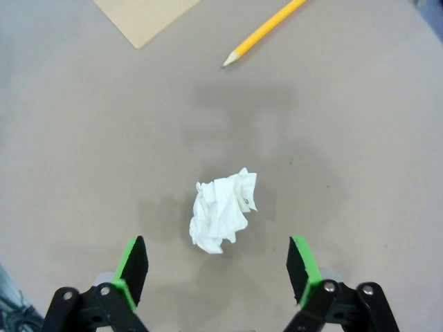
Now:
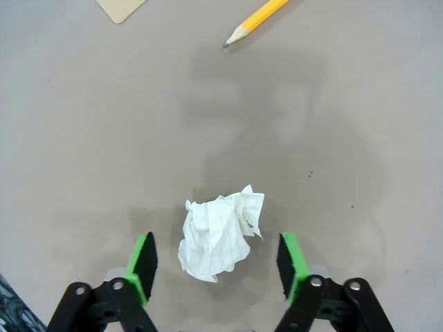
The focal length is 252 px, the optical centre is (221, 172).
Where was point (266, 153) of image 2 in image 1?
[255, 149]
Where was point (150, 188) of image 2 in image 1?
[160, 181]
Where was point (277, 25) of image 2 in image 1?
[262, 51]
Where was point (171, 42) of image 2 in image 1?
[180, 64]
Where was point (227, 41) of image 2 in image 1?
[223, 64]
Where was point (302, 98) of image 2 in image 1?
[281, 106]
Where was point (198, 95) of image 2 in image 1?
[201, 105]
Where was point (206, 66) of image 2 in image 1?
[207, 83]
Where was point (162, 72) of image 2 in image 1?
[172, 87]
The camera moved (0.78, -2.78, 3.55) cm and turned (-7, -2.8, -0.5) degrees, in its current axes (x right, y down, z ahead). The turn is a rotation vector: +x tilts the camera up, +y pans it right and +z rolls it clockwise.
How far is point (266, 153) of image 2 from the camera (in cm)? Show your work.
In image 1: (255, 149)
Lens distortion: small
Corrected for the turn = (255, 149) rotated by (7, 2.8, 0.5) degrees = (269, 117)
Disparity in y = 117 − 153 = -36 px
Pixels from centre = 117 − 172 = -55 px
Depth = (focal length × move down − pixels from centre × move ahead) / disparity = (252 × (-2.78) − (-55) × 3.55) / (-36) = (-700.56 − (-195.25)) / (-36) = -505.31 / (-36) = 14.0 cm
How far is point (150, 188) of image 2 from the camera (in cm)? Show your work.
In image 1: (160, 181)
Lens distortion: small
Corrected for the turn = (160, 181) rotated by (7, 2.8, 0.5) degrees = (173, 150)
Disparity in y = 150 − 188 = -38 px
Pixels from centre = 150 − 172 = -22 px
Depth = (focal length × move down − pixels from centre × move ahead) / disparity = (252 × (-2.78) − (-22) × 3.55) / (-38) = (-700.56 − (-78.1)) / (-38) = -622.46 / (-38) = 16.4 cm
